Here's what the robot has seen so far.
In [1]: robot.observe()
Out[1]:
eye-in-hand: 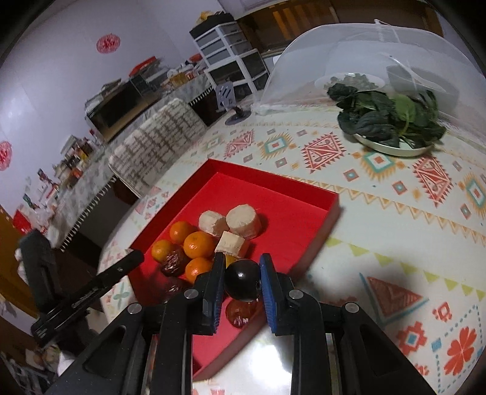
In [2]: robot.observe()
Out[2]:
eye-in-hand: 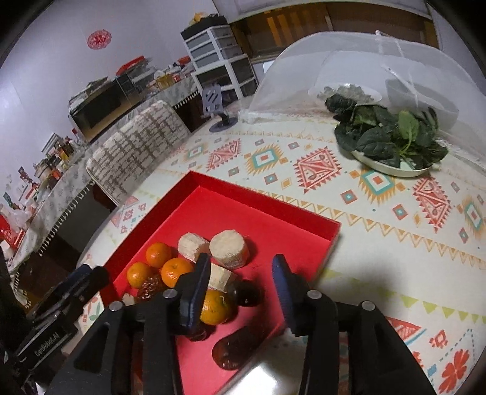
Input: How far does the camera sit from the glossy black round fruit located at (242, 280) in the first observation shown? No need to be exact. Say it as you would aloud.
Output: eleven centimetres
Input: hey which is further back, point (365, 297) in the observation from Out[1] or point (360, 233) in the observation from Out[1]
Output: point (360, 233) in the observation from Out[1]
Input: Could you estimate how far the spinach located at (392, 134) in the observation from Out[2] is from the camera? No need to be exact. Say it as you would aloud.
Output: seventeen centimetres
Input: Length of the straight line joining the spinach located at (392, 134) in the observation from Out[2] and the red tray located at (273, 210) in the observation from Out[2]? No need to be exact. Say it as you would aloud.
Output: nineteen centimetres
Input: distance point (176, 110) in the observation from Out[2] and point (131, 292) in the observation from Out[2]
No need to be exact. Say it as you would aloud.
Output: one hundred forty centimetres
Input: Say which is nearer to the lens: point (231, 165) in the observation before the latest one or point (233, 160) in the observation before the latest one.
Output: point (231, 165) in the observation before the latest one
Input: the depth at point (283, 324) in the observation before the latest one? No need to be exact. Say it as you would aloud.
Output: six centimetres
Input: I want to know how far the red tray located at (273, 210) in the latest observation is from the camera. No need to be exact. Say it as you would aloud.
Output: twenty centimetres
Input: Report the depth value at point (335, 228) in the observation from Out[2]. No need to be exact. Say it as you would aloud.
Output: fifteen centimetres
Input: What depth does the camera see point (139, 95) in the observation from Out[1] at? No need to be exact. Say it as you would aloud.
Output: one hundred centimetres
